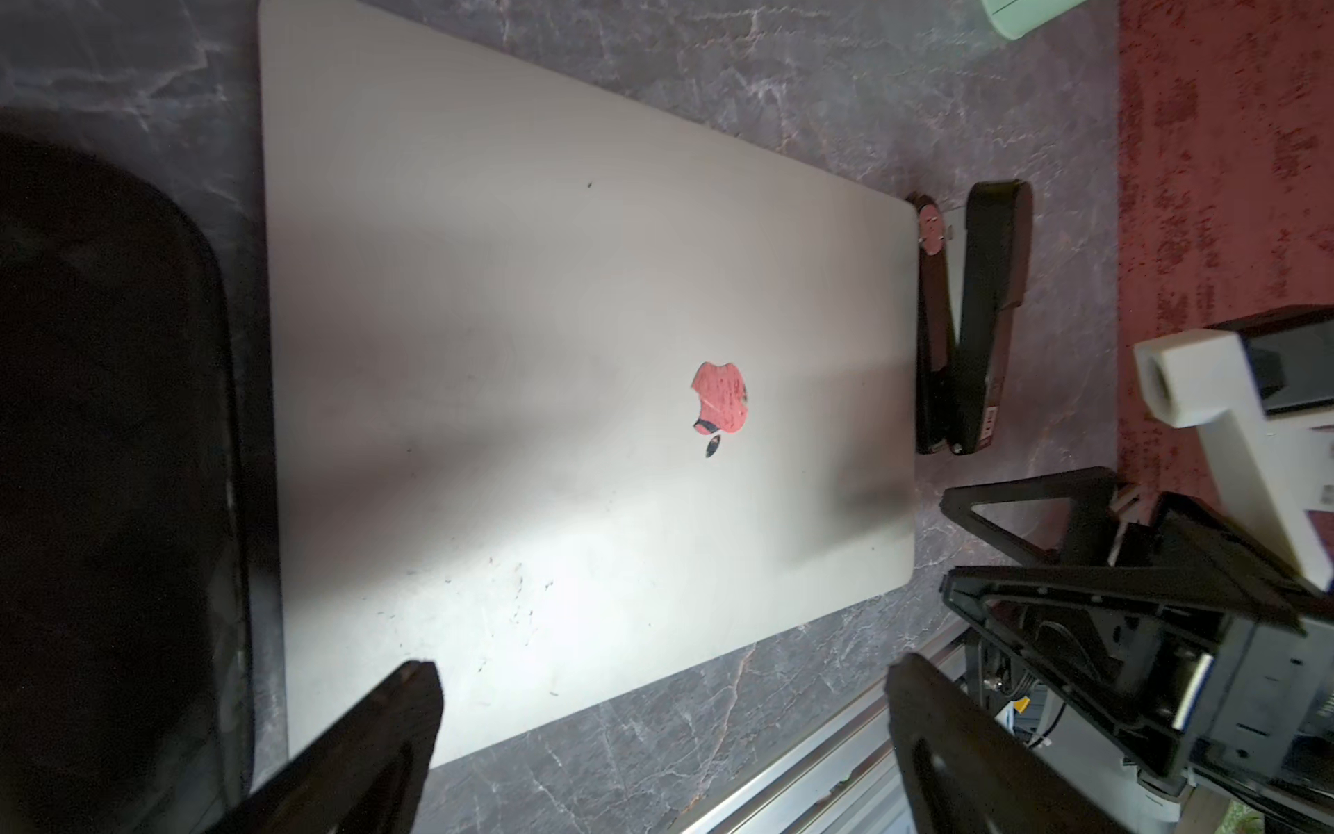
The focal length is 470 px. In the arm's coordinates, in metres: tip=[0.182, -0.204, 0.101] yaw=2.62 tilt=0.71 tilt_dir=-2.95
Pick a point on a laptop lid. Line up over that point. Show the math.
Laptop lid: pixel (578, 362)
Going straight down, the gripper lands at: (537, 563)
Gap right in the image ~ 0.015 m
Gap up in the image ~ 0.066 m
Image right, in the arm's axes = (cos(yaw), sin(yaw)) = (cos(2.62), sin(2.62)) = (-0.867, 0.498)
Image up, in the arm's axes = (-sin(yaw), cos(yaw)) = (-0.498, -0.867)
Move = gap right * image right + gap up * image up = 0.015 * (-0.867, 0.498) + 0.066 * (-0.498, -0.867) = (-0.046, -0.050) m
Target = tip + move = (0.182, -0.204) + (-0.046, -0.050) = (0.136, -0.254) m
Distance to move = sqrt((-0.046)**2 + (-0.050)**2) = 0.068 m
Lined up before moving (within 0.02 m)? 0.068 >= 0.02, so no
